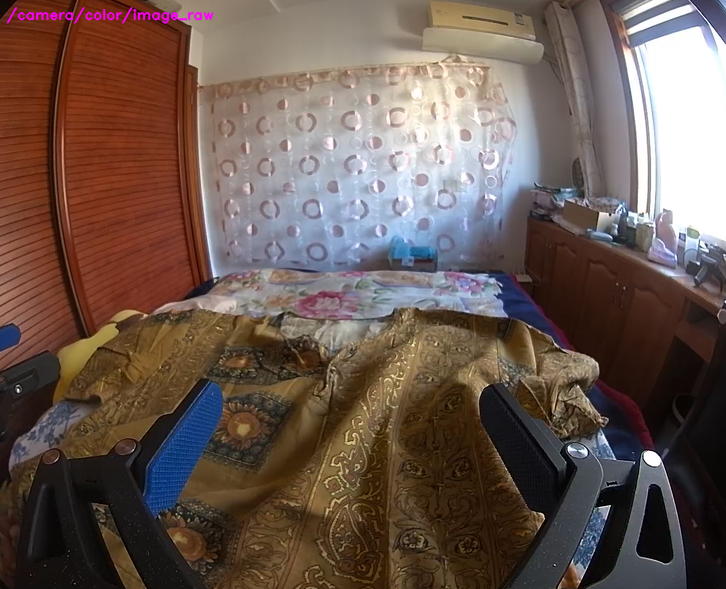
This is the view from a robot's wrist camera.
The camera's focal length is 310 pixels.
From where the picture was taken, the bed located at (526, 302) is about 4 ft away.
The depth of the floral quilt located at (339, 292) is 4 ft.
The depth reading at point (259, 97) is 6 ft.
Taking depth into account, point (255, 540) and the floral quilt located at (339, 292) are 4 ft apart.
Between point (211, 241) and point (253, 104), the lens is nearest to point (253, 104).
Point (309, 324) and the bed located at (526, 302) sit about 3 ft from each other.
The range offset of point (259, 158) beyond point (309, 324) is 5 ft.
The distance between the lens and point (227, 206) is 7 ft.
